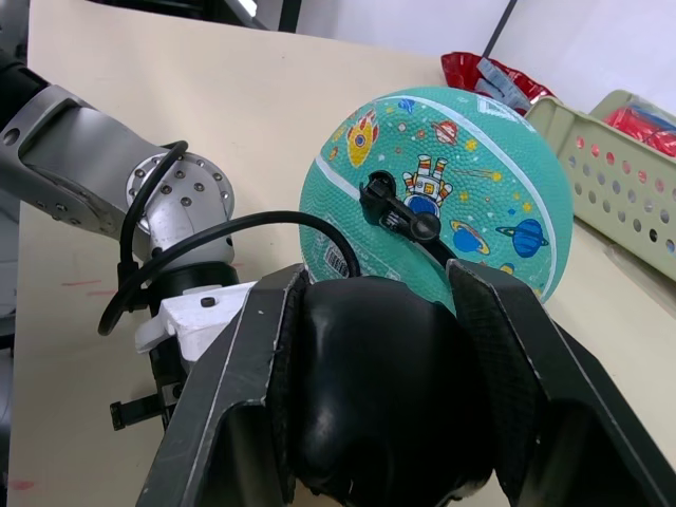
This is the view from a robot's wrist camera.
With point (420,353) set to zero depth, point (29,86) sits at 0.128 metres.
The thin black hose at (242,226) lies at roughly 0.196 metres from the camera.
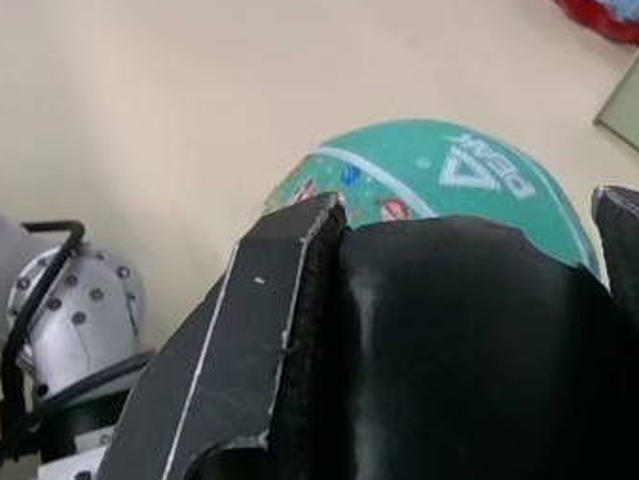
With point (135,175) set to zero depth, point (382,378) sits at -0.442 metres.
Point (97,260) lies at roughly 0.353 metres from the camera.
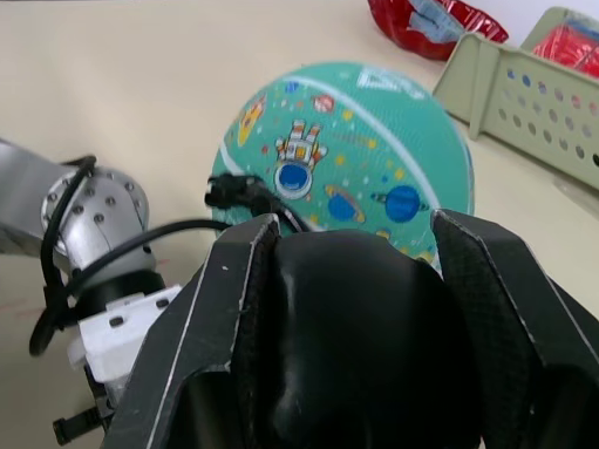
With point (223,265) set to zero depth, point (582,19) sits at 0.533 metres.
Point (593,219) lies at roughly 0.463 metres from the camera.
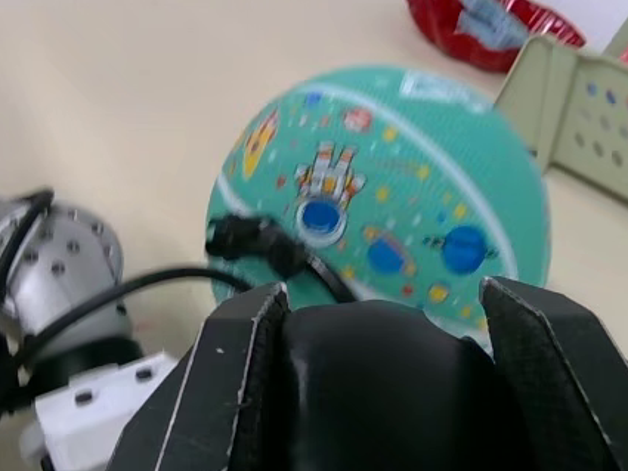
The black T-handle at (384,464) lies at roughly 0.067 metres from the camera.
